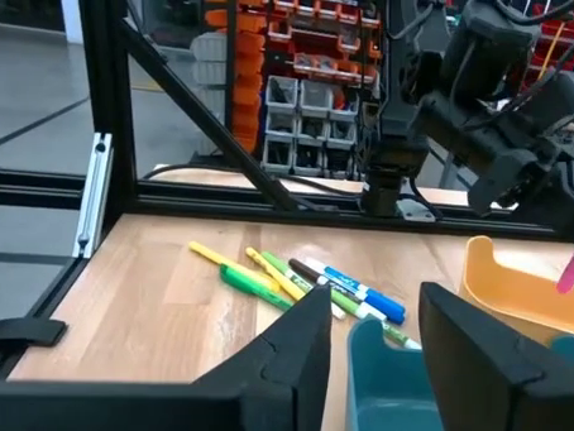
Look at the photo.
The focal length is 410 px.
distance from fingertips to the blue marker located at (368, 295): 0.34 metres
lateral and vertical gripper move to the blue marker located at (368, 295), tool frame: 0.03 metres to the right, 0.17 metres down
